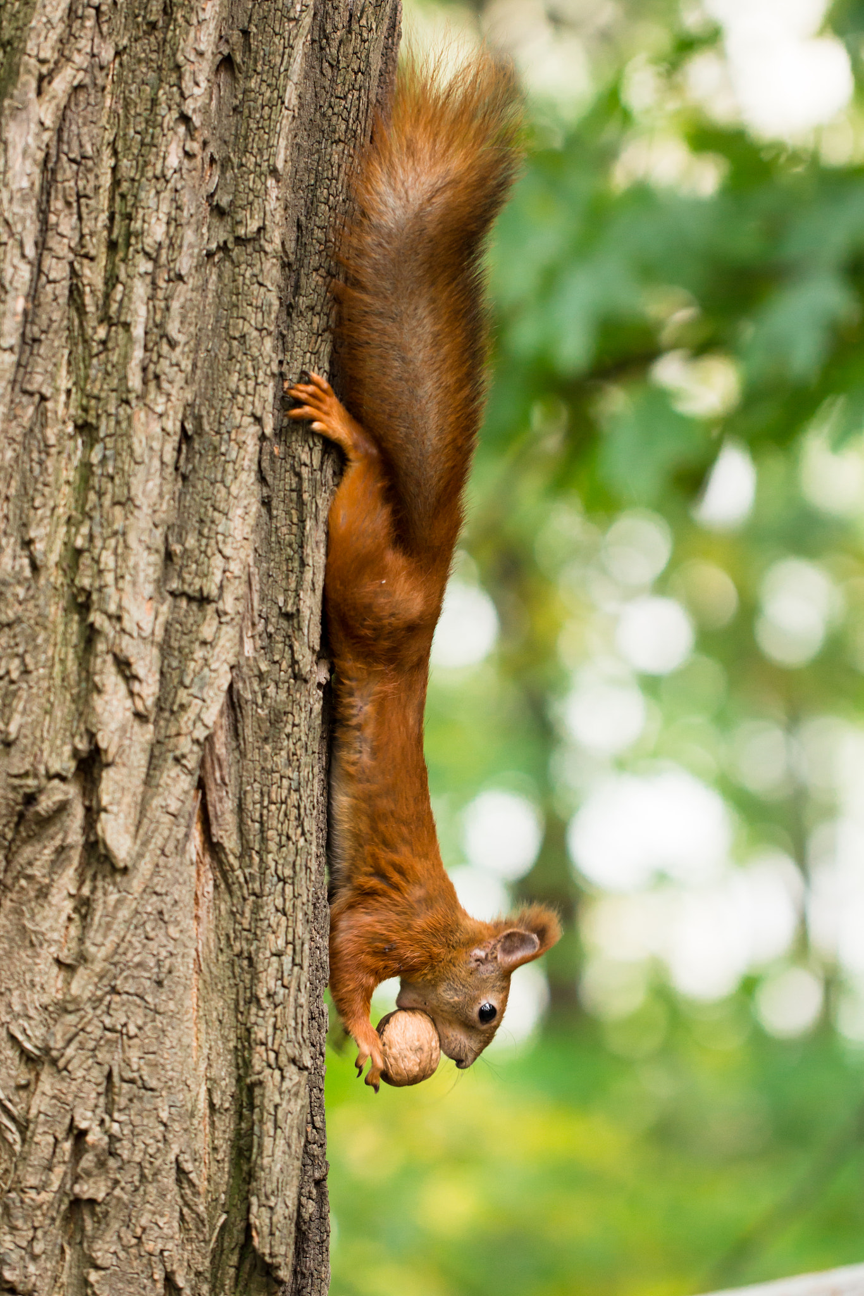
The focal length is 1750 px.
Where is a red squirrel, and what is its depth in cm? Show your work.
Pixel: (410, 552)
Endpoints: (379, 1081), (417, 70)
Size in the image = √((417 - 379)² + (1081 - 70)²) = 1012 px
True size ≈ 42.2 cm
Distance = focal length · true size / size in the image = 1750 · 42.2 / 1012 = 73.0 cm
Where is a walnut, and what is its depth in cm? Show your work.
Pixel: (408, 1046)
Endpoints: (408, 1009), (410, 1084)
Size in the image = √((410 - 408)² + (1084 - 1009)²) = 75 px
True size ≈ 3.3 cm
Distance = focal length · true size / size in the image = 1750 · 3.3 / 75 = 77.0 cm
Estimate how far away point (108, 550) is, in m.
0.622
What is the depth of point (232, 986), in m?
0.649
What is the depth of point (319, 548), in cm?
67.7
